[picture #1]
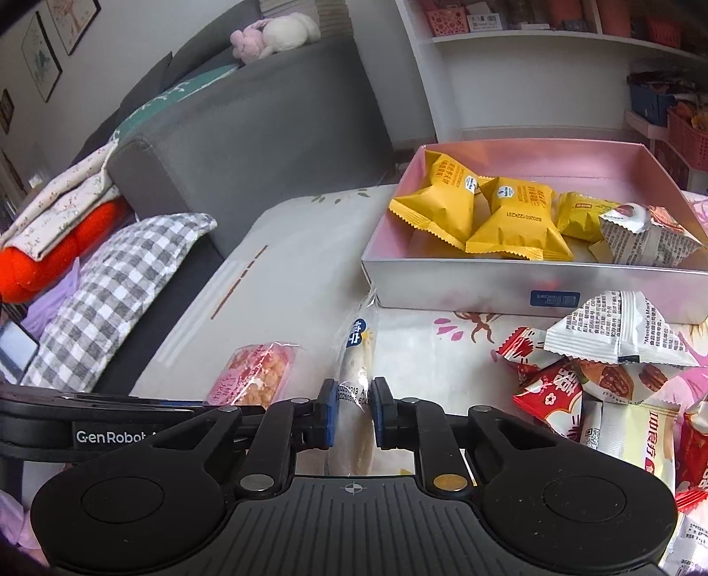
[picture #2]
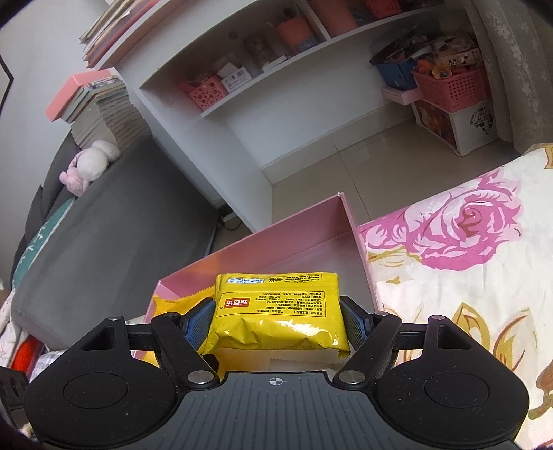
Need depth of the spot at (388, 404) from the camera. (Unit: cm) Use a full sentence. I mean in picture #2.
The range from the camera to the spot at (388, 404) is 4.5 cm.
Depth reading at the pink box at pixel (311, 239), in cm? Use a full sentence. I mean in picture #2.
The photo places the pink box at pixel (311, 239) at a depth of 25.0 cm.
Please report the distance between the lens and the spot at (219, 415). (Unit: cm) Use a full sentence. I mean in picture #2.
The depth of the spot at (219, 415) is 4.4 cm.
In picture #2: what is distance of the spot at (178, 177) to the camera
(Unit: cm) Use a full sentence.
Measured from the camera, the spot at (178, 177) is 94.0 cm away.
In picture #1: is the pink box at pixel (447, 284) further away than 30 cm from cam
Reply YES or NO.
NO
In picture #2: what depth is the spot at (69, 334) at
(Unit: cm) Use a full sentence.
The depth of the spot at (69, 334) is 38.7 cm.
